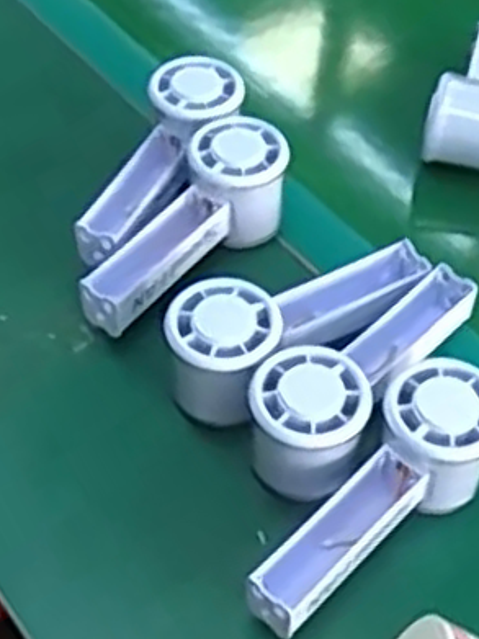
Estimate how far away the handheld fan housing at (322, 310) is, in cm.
55.8
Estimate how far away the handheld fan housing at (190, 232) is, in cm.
60.0
